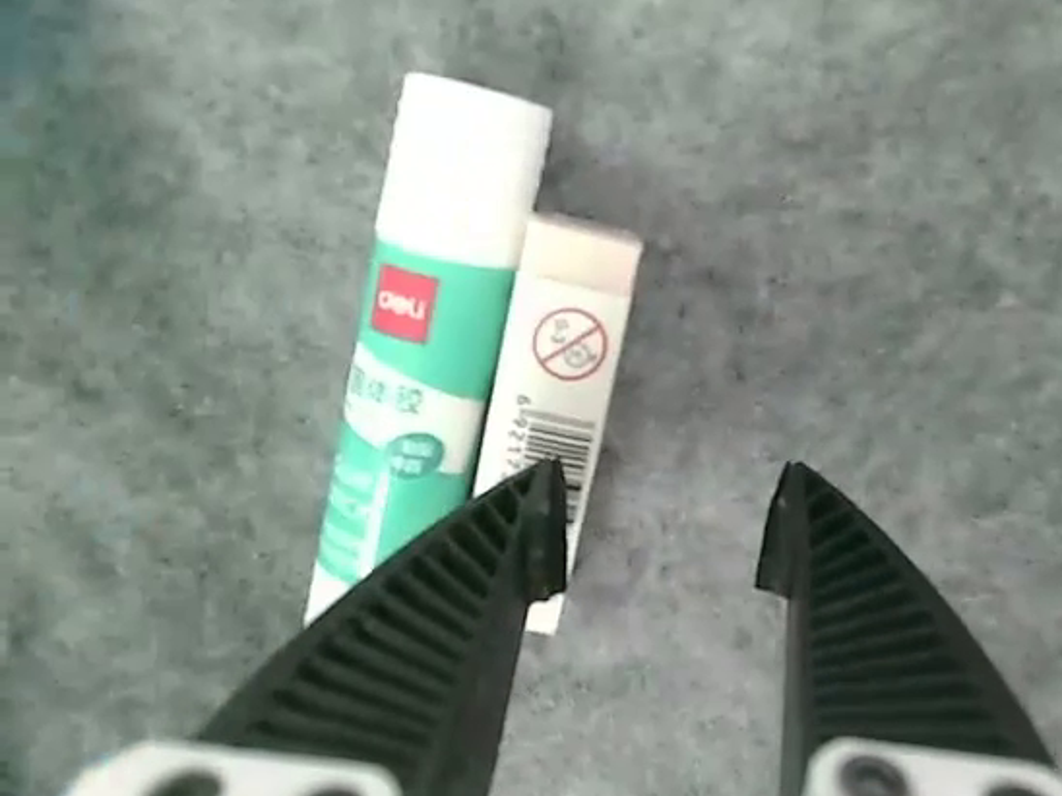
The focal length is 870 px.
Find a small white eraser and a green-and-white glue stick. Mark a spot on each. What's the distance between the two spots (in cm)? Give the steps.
Small white eraser: pixel (564, 398), depth ~ 13.0 cm
Green-and-white glue stick: pixel (431, 345), depth ~ 12.4 cm
Difference across the image ~ 2.0 cm
Depth difference = 13.0 - 12.4 = 0.6 cm
Straight-line distance = sqrt(difference across the image**2 + depth difference**2) = sqrt(2.0**2 + 0.6**2) = 2.1 cm
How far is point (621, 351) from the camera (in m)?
0.141
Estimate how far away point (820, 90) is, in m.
0.133
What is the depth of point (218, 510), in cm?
14.6
